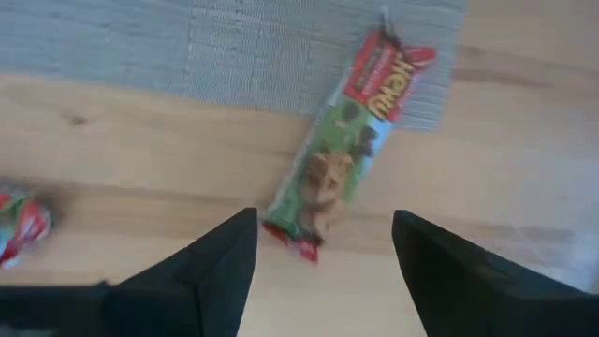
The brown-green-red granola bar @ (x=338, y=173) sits 3.8 cm from the gripper's fingertips.
